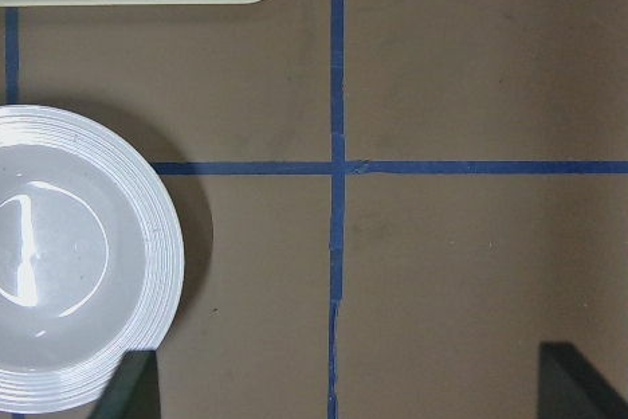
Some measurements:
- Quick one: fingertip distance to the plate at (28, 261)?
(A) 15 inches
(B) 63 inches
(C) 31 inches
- (A) 15 inches
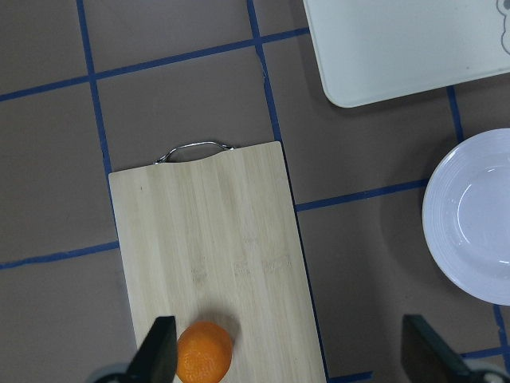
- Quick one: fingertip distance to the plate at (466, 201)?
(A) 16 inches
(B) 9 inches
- (A) 16 inches
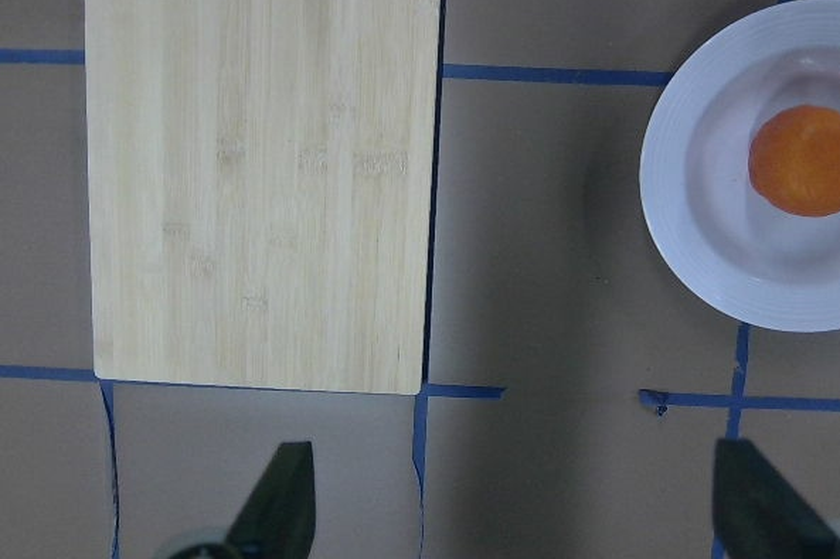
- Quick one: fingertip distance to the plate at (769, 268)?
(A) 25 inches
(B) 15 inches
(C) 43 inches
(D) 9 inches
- (B) 15 inches
